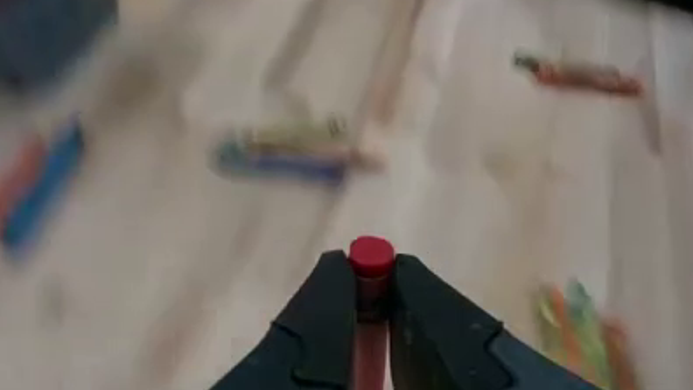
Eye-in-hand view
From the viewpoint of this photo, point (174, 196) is 35 cm away.
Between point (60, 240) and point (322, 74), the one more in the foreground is point (60, 240).
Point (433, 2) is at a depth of 51 cm.
